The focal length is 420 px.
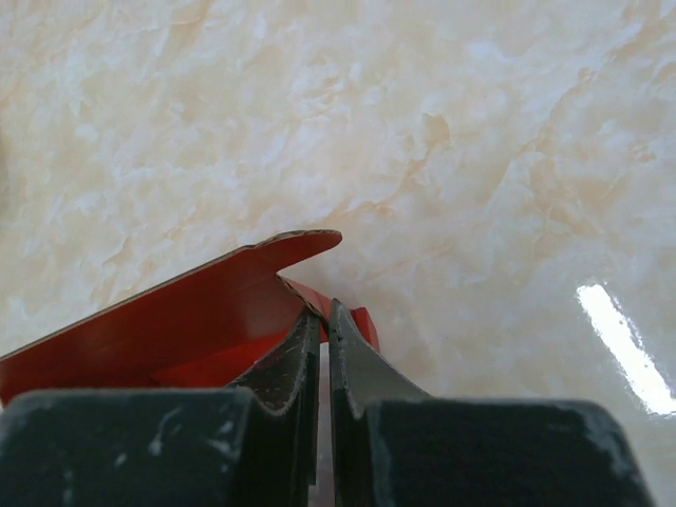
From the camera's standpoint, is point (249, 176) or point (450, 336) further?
point (249, 176)

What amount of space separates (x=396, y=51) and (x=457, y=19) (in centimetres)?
3.8

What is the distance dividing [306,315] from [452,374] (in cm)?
10.1

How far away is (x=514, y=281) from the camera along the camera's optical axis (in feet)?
0.649

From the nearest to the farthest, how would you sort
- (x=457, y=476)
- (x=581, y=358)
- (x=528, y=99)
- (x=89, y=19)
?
(x=457, y=476)
(x=581, y=358)
(x=528, y=99)
(x=89, y=19)

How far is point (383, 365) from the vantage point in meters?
0.091

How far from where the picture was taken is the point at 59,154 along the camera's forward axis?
1.030 ft

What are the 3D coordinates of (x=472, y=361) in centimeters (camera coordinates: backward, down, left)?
(-19.6, 5.0, -6.4)

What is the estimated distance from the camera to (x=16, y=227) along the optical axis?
0.311 metres

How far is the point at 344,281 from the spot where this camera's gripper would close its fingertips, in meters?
0.075

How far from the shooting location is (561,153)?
204 millimetres

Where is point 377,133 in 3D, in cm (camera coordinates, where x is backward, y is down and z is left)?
(-23.7, -7.1, -2.3)

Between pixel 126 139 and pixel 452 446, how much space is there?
32.5 cm

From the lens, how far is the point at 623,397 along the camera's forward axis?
0.573ft

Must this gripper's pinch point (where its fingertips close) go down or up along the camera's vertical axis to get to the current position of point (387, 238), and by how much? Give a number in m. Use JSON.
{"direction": "up", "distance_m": 0.030}

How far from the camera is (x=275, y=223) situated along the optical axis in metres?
0.244

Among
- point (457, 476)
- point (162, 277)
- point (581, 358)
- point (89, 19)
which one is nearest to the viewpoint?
point (457, 476)

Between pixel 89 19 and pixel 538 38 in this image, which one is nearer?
pixel 538 38

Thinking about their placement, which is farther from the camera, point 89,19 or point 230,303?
point 89,19

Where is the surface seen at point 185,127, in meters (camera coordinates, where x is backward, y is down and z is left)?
(-0.281, -0.089, 0.104)

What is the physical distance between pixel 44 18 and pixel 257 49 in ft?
0.744

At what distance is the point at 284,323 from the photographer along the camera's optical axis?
19.9cm

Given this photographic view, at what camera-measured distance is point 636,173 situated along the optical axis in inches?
7.55

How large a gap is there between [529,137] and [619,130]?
40mm

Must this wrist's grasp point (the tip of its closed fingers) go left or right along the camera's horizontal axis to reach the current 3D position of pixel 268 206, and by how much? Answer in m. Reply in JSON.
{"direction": "left", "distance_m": 0.038}

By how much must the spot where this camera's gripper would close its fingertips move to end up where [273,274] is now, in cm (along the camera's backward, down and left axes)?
(-1.3, -1.3, 2.2)

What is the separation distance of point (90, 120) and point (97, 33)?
0.265 feet
